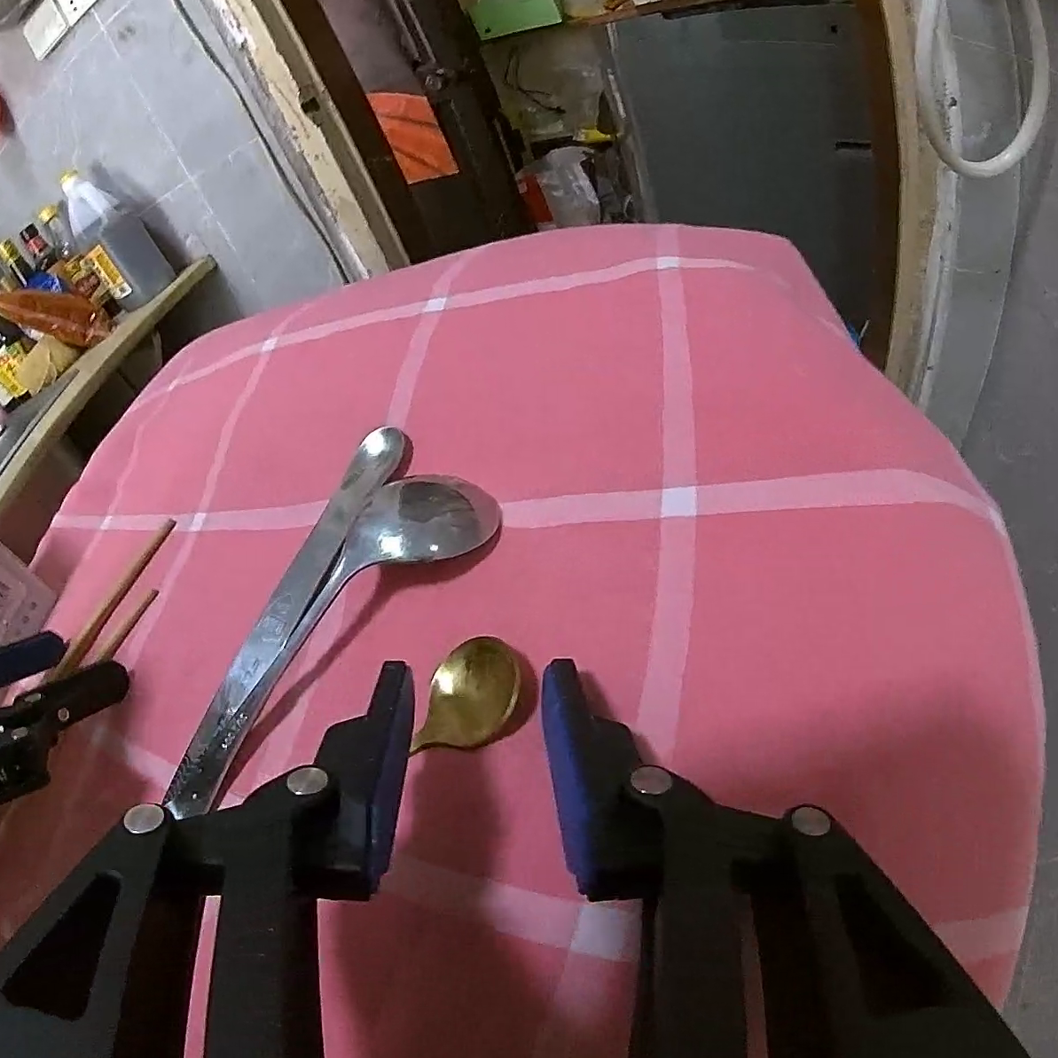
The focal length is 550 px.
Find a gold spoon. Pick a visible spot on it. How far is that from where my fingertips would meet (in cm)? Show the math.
Where the fingertips would meet: at (474, 690), depth ~ 12.9 cm
Gold spoon: at (476, 692), depth ~ 12.0 cm
Forward = object depth - fingertip depth = 12.0 - 12.9 = -0.9 cm
Right of the fingertips ~ 0.0 cm
Down from the fingertips ~ -0.2 cm
Distance = sqrt(forward**2 + right**2 + down**2) = sqrt((-0.9)**2 + 0.0**2 + (-0.2)**2) = 0.9 cm
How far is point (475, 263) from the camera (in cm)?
23.7
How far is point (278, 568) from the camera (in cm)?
18.4
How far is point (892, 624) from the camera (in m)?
0.090
